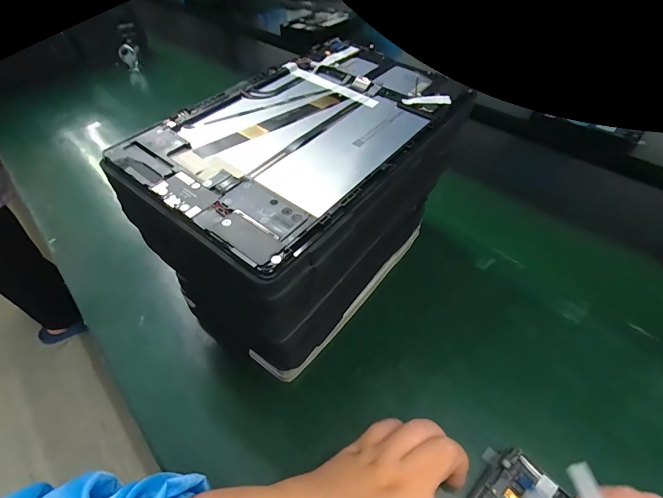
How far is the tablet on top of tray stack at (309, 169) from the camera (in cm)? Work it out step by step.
Edges: (104, 158), (473, 92)
Physical span ≈ 26.6 cm
Span in the image = sqrt((473 - 104)^2 + (158 - 92)^2) = 375 px
Focal length ≈ 350 px
Depth = focal length * physical span / span in the image = 350 * 26.6 / 375 = 24.8 cm
